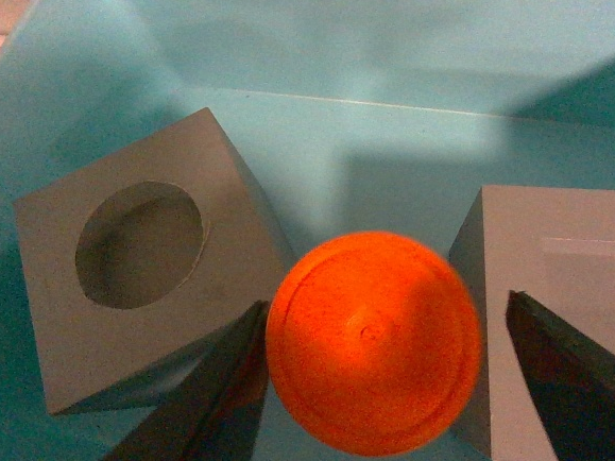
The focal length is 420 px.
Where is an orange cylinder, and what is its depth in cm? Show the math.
Pixel: (374, 341)
Edge pixels: (267, 343), (480, 343)
Span in pixels = 480 − 267 = 213 px
Actual span ≈ 4.5 cm
Depth = focal length × actual span ÷ span in pixels = 420 × 4.5 ÷ 213 = 8.9 cm
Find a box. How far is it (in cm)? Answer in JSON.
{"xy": [592, 253], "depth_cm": 14.5}
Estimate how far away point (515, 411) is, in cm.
12.5
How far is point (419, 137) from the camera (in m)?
0.261
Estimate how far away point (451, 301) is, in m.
0.092
